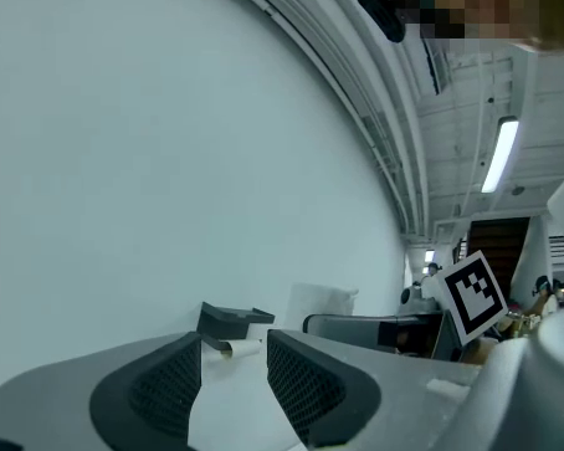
Can you estimate how far the spot located at (232, 318) is from the surface at (183, 267)?

Close to 16.2 cm.

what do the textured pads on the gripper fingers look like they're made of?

Black rubber or plastic

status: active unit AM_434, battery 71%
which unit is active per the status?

The active unit is AM_434.

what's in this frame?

A gripper's two black fingers point at a pale surface with a dark angled piece and a small whitish roll, with a square black-and-white marker and a workshop ceiling off to the right.

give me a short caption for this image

Gripper view in a workshop

